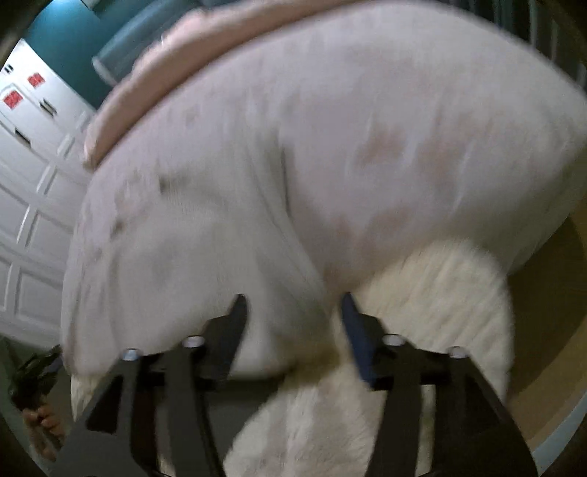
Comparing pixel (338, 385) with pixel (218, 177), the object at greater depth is pixel (218, 177).
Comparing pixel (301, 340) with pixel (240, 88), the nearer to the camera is pixel (301, 340).
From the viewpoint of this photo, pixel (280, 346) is 17 cm away.
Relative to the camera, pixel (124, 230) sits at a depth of 33 cm.
